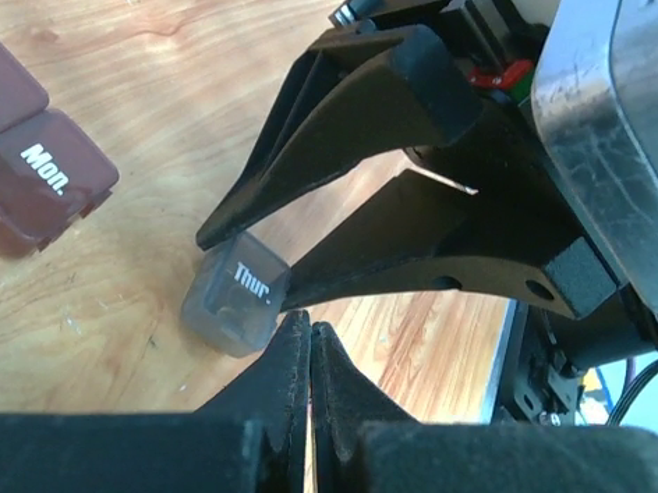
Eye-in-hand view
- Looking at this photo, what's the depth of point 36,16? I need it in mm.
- 193mm.
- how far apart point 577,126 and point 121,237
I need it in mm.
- 150mm.
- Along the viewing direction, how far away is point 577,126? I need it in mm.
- 72mm.
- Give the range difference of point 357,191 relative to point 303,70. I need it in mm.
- 113mm.
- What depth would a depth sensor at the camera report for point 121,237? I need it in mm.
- 181mm.
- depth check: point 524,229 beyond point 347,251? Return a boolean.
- False
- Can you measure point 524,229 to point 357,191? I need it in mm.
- 168mm.
